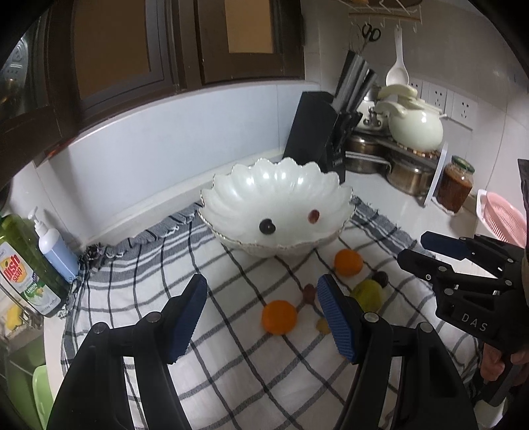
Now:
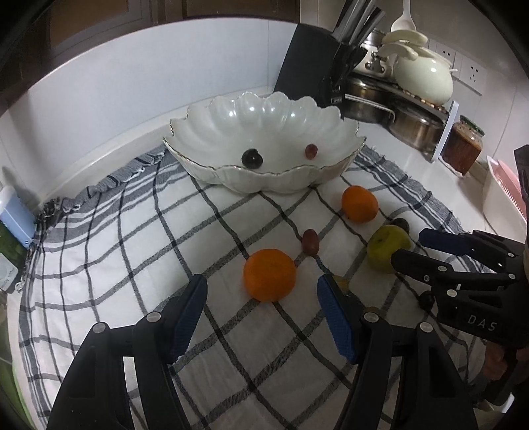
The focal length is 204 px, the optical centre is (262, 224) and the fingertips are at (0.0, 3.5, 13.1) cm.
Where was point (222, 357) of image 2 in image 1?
[247, 370]
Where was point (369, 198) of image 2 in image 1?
[355, 258]
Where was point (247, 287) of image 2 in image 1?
[264, 325]
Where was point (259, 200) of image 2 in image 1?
[272, 261]
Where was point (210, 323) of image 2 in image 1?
[238, 347]
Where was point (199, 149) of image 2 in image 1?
[224, 215]
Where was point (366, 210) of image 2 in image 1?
[353, 266]
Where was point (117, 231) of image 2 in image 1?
[162, 280]
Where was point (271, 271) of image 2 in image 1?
[280, 315]
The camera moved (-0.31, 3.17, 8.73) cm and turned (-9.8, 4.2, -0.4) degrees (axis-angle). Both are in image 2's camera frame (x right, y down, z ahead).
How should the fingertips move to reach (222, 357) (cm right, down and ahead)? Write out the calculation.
Match in image 1: (247, 370)
Lens distortion: too large to triangulate
Estimated depth ≈ 13.8 cm
Right of the camera ≈ -3.2 cm
Down from the camera ≈ 10.8 cm
Offset = (right, down, depth) − fingertips = (-3.2, 10.8, 13.8) − (0.0, 3.5, 13.1) = (-3.2, 7.3, 0.7) cm
Between the fingers? no
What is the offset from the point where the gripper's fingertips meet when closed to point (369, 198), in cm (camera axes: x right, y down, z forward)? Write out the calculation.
Match in image 1: (355, 258)
Lens distortion: significant, but it mostly cancels in the depth
Corrected for the turn = (355, 258) rotated by (9.8, -4.2, 0.4) degrees = (336, 223)
Parallax in x = 336 − 369 = -33 px
Pixels from centre = 336 − 262 = 74 px
Depth = (focal length × move right − pixels from centre × move ahead) ÷ parallax = (204 × (-0.31) − 74 × 8.73) ÷ (-33) = (-63.24 − 646.02) ÷ (-33) = -709.26 ÷ (-33) = 21.5 cm
Right of the camera ≈ 12.6 cm
Down from the camera ≈ -3.1 cm
Offset = (right, down, depth) − fingertips = (12.6, -3.1, 21.5) − (0.0, 3.5, 13.1) = (12.6, -6.6, 8.4) cm
Between the fingers? no
